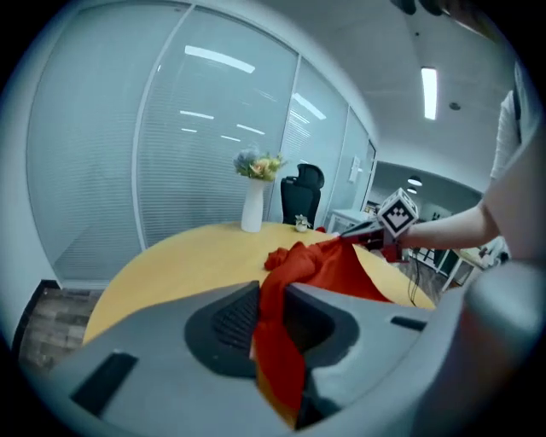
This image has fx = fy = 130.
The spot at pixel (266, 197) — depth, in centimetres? The range from the camera to the spot at pixel (266, 197) is 119.1 centimetres.
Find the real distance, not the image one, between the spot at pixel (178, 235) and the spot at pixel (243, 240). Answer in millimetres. The vector from the spot at pixel (178, 235) to the spot at pixel (243, 240) has a length of 252 millimetres.
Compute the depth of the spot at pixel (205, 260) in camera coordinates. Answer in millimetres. The spot at pixel (205, 260) appears at a camera distance of 339 millimetres.
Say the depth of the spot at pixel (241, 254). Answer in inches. From where the picture was taken, the spot at pixel (241, 254) is about 15.9 inches away.
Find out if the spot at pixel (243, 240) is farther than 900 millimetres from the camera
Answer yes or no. No
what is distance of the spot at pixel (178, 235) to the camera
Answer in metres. From where the picture was taken, the spot at pixel (178, 235) is about 0.421 metres away.
